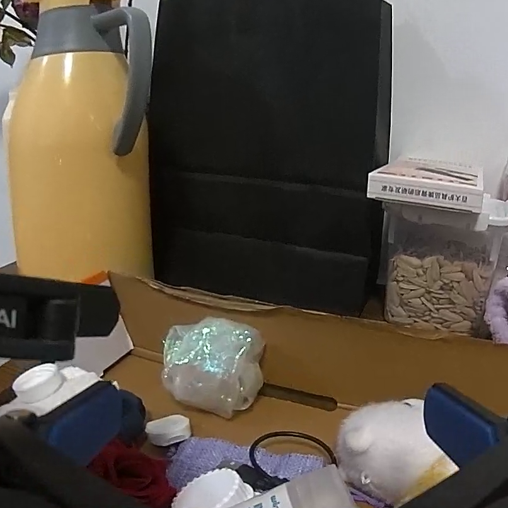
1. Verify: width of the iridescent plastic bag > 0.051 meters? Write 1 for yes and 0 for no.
1
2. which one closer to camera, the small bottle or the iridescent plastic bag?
The small bottle
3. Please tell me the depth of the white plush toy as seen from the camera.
0.220 meters
